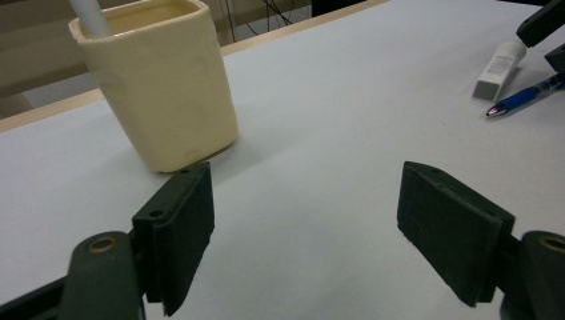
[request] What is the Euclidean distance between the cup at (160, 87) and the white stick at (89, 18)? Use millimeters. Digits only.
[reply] 50
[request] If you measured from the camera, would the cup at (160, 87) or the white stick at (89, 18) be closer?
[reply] white stick
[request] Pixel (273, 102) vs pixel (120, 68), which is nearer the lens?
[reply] pixel (120, 68)
